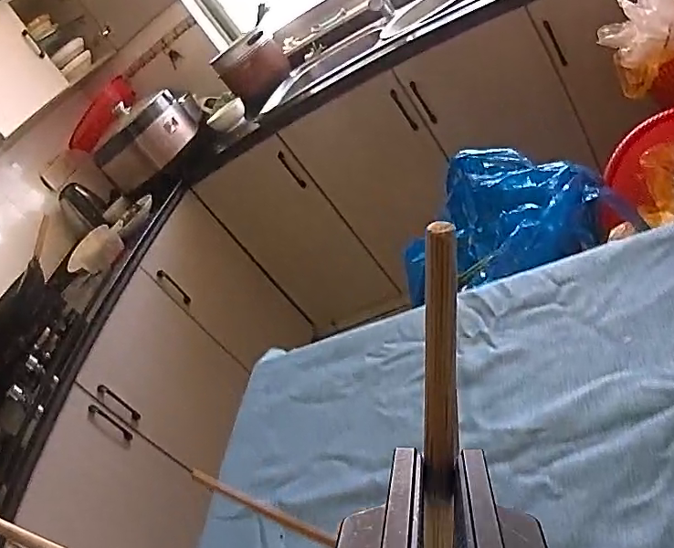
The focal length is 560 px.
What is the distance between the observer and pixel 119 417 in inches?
46.75

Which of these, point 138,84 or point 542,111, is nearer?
point 542,111

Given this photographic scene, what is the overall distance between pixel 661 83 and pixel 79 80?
1818 mm

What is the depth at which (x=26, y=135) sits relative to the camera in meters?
1.790

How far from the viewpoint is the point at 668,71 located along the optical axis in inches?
36.72

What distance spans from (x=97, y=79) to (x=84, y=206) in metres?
0.597

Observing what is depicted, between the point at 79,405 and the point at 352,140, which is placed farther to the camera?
the point at 352,140

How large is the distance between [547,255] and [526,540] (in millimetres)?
662

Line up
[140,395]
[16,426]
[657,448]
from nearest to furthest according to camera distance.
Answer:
[657,448] < [16,426] < [140,395]

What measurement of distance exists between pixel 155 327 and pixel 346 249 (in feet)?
2.105

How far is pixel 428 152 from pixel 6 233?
1.360 meters

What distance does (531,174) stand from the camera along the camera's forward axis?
2.668ft

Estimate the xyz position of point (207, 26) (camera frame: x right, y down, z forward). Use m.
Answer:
(-0.494, -0.895, 1.873)

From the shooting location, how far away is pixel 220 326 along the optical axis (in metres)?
1.595

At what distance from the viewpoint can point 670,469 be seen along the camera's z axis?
0.326 m

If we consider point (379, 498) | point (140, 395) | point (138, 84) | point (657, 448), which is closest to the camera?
point (657, 448)

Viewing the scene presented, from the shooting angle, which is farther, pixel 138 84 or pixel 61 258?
pixel 138 84

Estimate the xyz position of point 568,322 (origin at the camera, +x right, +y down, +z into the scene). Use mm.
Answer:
(212, 44, 483)

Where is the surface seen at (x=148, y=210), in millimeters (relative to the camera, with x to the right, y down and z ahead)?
(-547, -186, 1553)

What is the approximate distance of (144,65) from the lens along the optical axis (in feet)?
6.445

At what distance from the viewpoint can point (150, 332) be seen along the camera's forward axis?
4.478 feet

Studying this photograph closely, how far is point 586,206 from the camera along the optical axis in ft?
2.353

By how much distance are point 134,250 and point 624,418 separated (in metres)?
1.292
